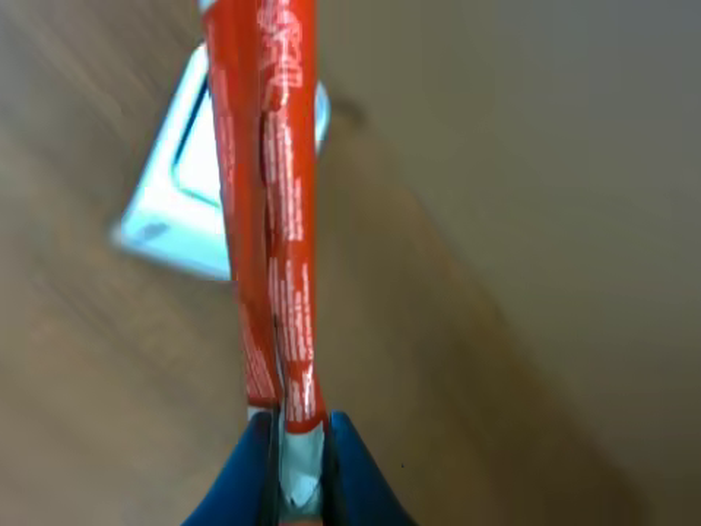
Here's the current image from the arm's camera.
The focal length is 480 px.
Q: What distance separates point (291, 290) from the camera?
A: 8.5 cm.
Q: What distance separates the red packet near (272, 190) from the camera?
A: 8.2 cm.
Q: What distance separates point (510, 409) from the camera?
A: 49.4 cm.
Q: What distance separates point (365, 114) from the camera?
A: 43.2 cm.
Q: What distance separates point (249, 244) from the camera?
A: 8.6 cm.
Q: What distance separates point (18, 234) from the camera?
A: 25.1 cm.
